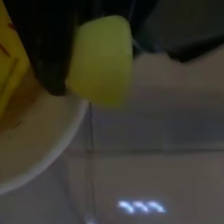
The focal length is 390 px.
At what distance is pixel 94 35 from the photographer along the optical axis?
2.95 inches

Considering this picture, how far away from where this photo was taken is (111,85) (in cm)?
7.9

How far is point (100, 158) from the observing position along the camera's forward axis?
2.257 feet

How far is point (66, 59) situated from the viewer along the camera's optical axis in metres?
0.079

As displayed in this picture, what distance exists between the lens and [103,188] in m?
0.690

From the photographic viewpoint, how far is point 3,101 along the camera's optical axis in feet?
0.341

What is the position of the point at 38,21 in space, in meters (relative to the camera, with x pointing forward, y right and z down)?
(0.073, -0.014, -0.017)

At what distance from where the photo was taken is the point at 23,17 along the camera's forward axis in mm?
73

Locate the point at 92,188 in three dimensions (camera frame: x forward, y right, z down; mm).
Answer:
(688, -35, 137)

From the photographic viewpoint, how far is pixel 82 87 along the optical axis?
3.21 inches

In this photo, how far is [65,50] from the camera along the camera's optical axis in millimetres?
78

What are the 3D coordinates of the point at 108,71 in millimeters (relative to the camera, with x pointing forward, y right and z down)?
(77, -1, -8)
